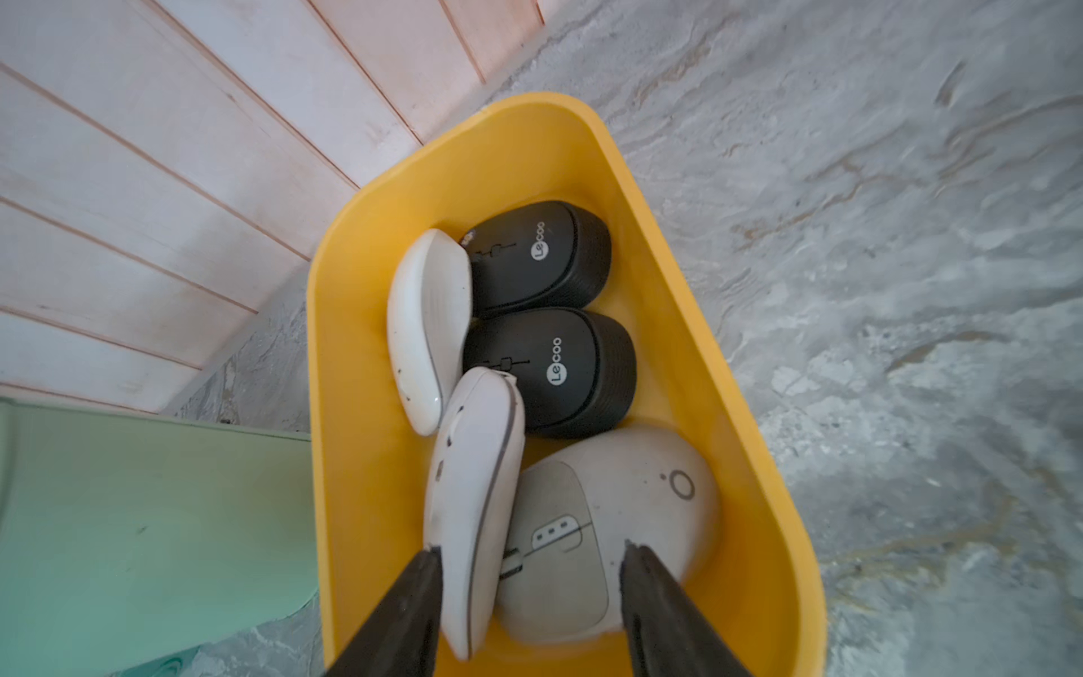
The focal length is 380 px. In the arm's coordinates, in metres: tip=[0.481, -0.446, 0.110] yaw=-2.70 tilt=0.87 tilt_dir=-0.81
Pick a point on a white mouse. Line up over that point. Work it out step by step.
White mouse: pixel (475, 497)
Where the gripper would land: (575, 541)
Gap right in the image ≈ -0.028 m
Gap up in the image ≈ 0.014 m
Image right, in the arm's axes = (cos(yaw), sin(yaw)) = (cos(-2.70), sin(-2.70)) = (-0.904, -0.427)
Image up, in the arm's axes = (-sin(yaw), cos(yaw)) = (0.427, -0.904)
Move = gap right × image right + gap up × image up = -0.028 × (-0.904, -0.427) + 0.014 × (0.427, -0.904) = (0.031, -0.001) m
Target = tip + move = (0.481, -0.446) + (0.031, -0.001) = (0.512, -0.447) m
Length of the move = √(0.031² + (-0.001)²) = 0.031 m
Lined up already (within 0.02 m)? 0.031 ≥ 0.02, so no
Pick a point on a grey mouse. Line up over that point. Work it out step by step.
Grey mouse: pixel (634, 505)
Where the gripper would land: (575, 541)
Gap right in the image ≈ 0.019 m
Gap up in the image ≈ 0.011 m
Image right, in the arm's axes = (cos(yaw), sin(yaw)) = (cos(-2.70), sin(-2.70)) = (-0.904, -0.427)
Image up, in the arm's axes = (-sin(yaw), cos(yaw)) = (0.427, -0.904)
Move = gap right × image right + gap up × image up = 0.019 × (-0.904, -0.427) + 0.011 × (0.427, -0.904) = (-0.012, -0.018) m
Target = tip + move = (0.481, -0.446) + (-0.012, -0.018) = (0.469, -0.464) m
Length of the move = √((-0.012)² + (-0.018)²) = 0.022 m
Lined up already (within 0.02 m)? 0.022 ≥ 0.02, so no
